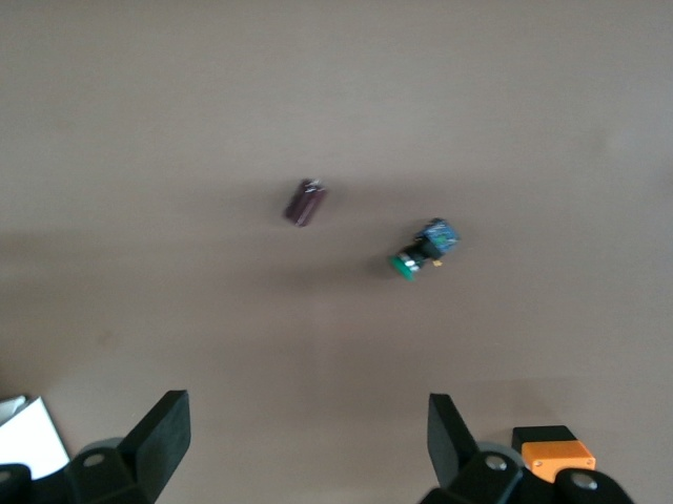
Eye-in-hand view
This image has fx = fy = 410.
Planning a pinch grasp on the cylinder: how wide is it? I need it in cm.
=> 3.1 centimeters.
In this picture, how far from the camera is the cylinder? I need it in cm.
=> 46.4 centimeters.
Give me the direct distance from the cylinder near (x=305, y=204) to the button near (x=421, y=251). I need it in cm.
=> 14.6 centimeters.
Along its longest axis, how long is the cylinder? I need it in cm.
=> 5.6 centimeters.
